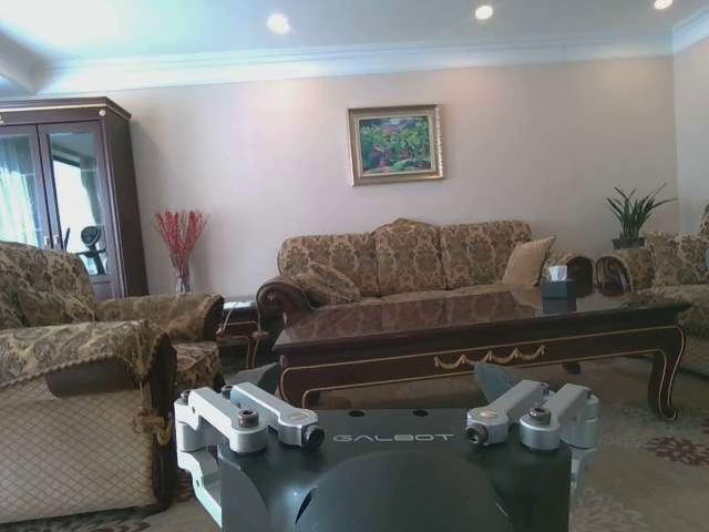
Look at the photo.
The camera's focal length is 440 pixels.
<question>From the camera's point of view, is the point at 593,267 or the point at 342,167 farther away?</question>
<answer>the point at 342,167</answer>
<question>What's the distance to the point at 114,284 from the camera position, in metres? Round it.</question>
<answer>approximately 3.2 m</answer>
<question>Distance of the point at 166,316 relative to the point at 114,284, in metres? Round it.</question>
<answer>approximately 1.3 m</answer>
